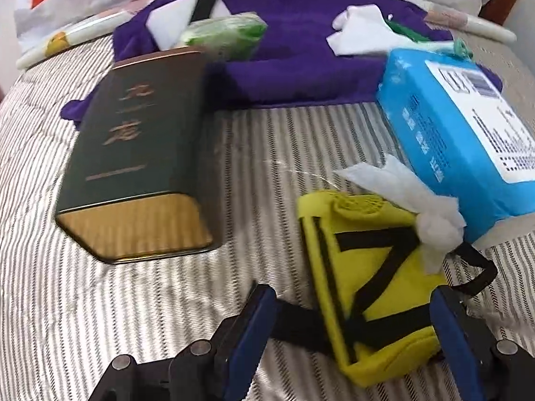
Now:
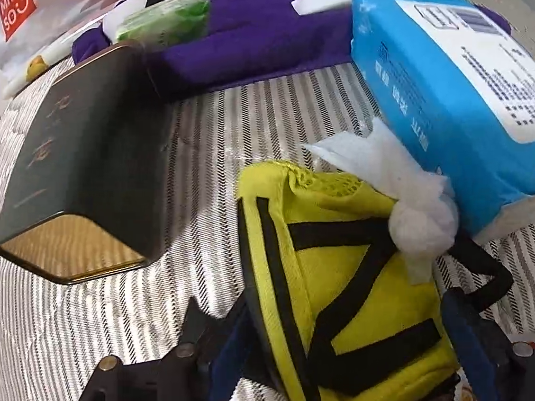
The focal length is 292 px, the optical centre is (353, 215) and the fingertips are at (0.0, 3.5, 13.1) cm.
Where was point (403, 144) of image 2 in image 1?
[419, 175]
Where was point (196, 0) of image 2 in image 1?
[256, 22]
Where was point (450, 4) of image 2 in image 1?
[462, 67]
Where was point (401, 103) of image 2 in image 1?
[423, 145]
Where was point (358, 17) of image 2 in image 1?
[393, 69]
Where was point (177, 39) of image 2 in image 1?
[234, 54]
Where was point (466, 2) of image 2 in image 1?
[473, 64]
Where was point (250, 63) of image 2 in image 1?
[299, 91]
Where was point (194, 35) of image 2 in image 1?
[247, 53]
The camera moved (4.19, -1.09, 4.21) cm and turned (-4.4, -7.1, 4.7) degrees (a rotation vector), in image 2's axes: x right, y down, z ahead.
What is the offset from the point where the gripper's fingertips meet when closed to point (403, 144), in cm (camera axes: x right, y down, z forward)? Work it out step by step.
Match in image 1: (419, 175)
Lens distortion: small
With the camera's turn undone = (419, 175) rotated by (4.4, 7.1, -4.7) degrees = (455, 143)
Shift in x = 455 - 403 = 52 px
Pixels from centre = 455 - 353 = 102 px
Depth = (focal length * move right - pixels from centre * move ahead) / shift = (292 * 4.19 - 102 * 4.21) / 52 = (1223.48 - 429.42) / 52 = 794.06 / 52 = 15.3 cm
Right of the camera = (x - centre x) * depth / focal length = (403 - 353) * 15.3 / 292 = 2.6 cm
Down from the camera = (y - centre y) * depth / focal length = (144 - 215) * 15.3 / 292 = -3.7 cm
Offset = (right, down, depth) - fingertips = (2.6, -3.7, 15.3) - (0.0, 3.5, 13.1) = (2.6, -7.2, 2.2) cm
Would closing now pinch that exact spot? no
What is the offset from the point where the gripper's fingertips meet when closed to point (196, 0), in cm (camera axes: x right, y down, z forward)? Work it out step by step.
Match in image 1: (256, 22)
Lens distortion: too large to triangulate
Depth by eye ≈ 14.0 cm
Right of the camera ≈ -11.0 cm
Down from the camera ≈ -15.1 cm
Offset = (right, down, depth) - fingertips = (-11.0, -15.1, 14.0) - (0.0, 3.5, 13.1) = (-11.0, -18.6, 0.9) cm
Would closing now pinch that exact spot? no
